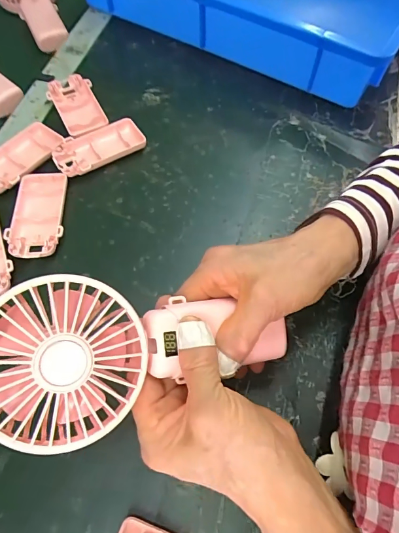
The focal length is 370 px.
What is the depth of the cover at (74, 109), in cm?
43.5
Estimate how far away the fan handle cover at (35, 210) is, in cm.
36.3
